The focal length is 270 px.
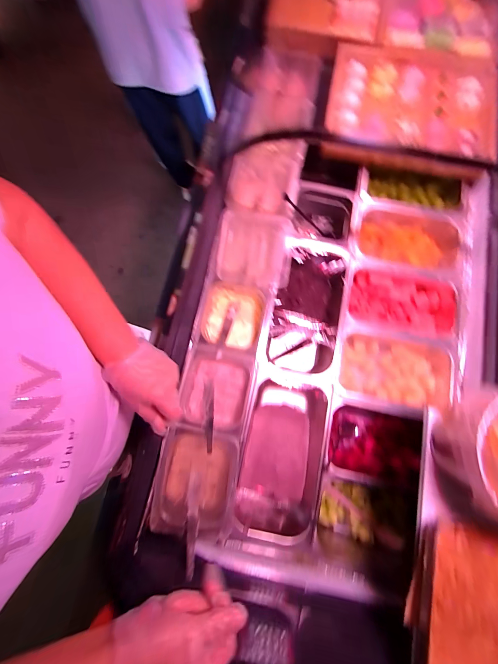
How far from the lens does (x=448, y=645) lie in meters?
0.334

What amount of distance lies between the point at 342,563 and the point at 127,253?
1831 millimetres

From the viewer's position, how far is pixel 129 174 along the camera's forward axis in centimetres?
186.2

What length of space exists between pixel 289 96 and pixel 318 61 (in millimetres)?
131

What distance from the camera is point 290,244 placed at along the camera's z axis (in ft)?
2.141

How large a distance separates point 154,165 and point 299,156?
1500 mm

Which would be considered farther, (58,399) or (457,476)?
(457,476)

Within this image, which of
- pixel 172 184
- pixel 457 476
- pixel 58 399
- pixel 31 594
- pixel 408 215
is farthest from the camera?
pixel 172 184

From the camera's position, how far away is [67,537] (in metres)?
0.567

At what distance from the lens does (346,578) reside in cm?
50.1

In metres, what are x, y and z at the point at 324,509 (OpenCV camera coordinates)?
(0.171, 0.399, 0.612)

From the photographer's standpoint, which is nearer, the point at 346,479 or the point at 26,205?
the point at 26,205

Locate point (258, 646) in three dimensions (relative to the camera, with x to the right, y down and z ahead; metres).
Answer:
(0.014, 0.481, 0.415)

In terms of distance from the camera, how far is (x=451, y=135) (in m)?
0.694

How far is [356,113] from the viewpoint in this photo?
2.347 ft

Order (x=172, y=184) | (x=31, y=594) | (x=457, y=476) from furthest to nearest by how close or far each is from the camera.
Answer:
(x=172, y=184) > (x=31, y=594) > (x=457, y=476)

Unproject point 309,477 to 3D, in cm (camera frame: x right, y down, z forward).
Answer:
(13.0, 31.5, 58.7)

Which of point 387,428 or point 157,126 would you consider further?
point 157,126

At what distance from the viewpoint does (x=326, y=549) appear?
55.6 centimetres

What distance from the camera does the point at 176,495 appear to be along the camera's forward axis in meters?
0.585

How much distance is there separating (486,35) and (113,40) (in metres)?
1.043

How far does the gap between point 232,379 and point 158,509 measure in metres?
0.309

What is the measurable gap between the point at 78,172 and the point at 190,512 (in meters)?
2.280
